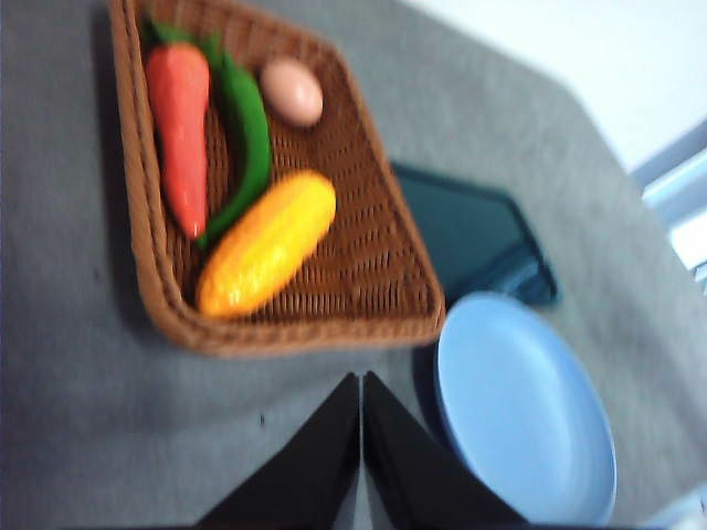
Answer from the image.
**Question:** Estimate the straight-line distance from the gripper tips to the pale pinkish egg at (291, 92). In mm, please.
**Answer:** 343 mm in a straight line.

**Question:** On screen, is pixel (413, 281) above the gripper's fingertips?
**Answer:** Yes.

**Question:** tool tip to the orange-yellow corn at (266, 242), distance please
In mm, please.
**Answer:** Around 185 mm to the orange-yellow corn at (266, 242).

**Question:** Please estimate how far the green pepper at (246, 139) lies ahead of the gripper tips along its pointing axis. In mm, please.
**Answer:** That'd be 259 mm.

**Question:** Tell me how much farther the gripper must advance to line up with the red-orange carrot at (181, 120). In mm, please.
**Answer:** About 226 mm.

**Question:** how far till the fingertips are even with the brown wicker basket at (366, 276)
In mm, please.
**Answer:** Around 240 mm to go.

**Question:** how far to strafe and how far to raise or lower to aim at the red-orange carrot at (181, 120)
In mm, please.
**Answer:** Shift 115 mm left and 45 mm up.

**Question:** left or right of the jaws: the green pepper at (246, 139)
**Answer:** Easy: left.

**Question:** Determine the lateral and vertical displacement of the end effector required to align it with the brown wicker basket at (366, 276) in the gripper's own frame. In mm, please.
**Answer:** It's 2 mm right and 67 mm down.

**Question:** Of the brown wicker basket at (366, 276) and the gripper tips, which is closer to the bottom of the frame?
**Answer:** The gripper tips are nearer the bottom of the frame than the brown wicker basket at (366, 276).

